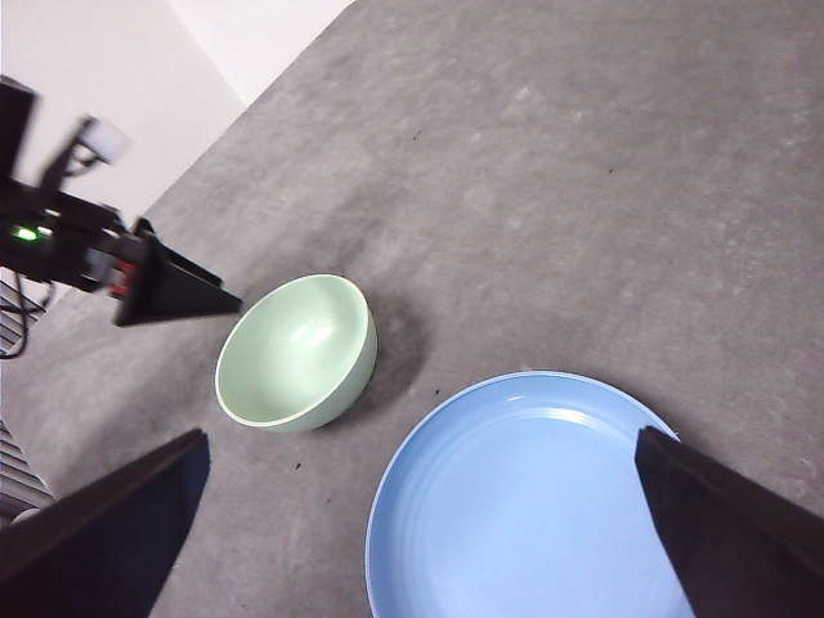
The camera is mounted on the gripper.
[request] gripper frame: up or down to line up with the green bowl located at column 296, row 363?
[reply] Move the gripper down.
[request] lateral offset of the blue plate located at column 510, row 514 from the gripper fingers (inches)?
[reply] It comes to 2.1 inches right.
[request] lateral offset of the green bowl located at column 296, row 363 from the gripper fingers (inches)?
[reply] It comes to 4.4 inches left.
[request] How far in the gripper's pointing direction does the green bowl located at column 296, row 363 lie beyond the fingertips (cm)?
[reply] Approx. 35.5 centimeters.
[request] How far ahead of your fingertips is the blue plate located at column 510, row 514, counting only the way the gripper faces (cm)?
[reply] About 18.3 centimeters, forward only.
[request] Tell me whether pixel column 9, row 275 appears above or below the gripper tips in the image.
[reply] In the image, pixel column 9, row 275 is above the gripper tips.
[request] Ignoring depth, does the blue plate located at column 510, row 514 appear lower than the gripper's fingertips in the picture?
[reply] Yes.
